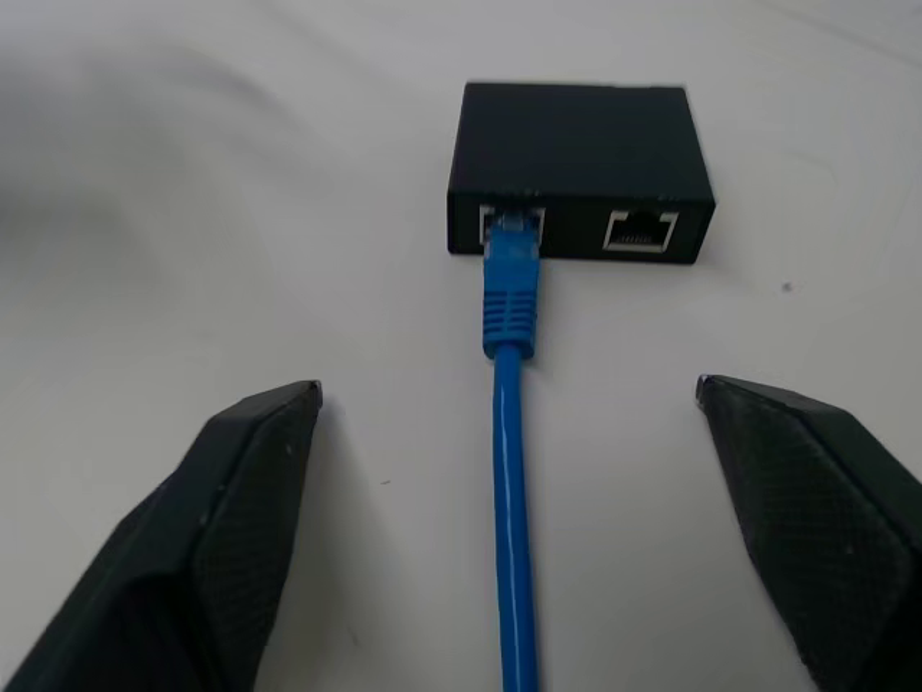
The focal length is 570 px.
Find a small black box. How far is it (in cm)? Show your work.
Position in the image: (602, 162)
Edge pixels: (452, 165), (707, 176)
Apparent size = √((707 - 452)² + (176 - 165)²) = 255 px
Actual size ≈ 5.2 cm
Distance = focal length × actual size / apparent size = 570 × 5.2 / 255 = 11.6 cm
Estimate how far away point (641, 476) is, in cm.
9.5
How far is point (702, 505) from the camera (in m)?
0.092
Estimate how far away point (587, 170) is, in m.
0.117
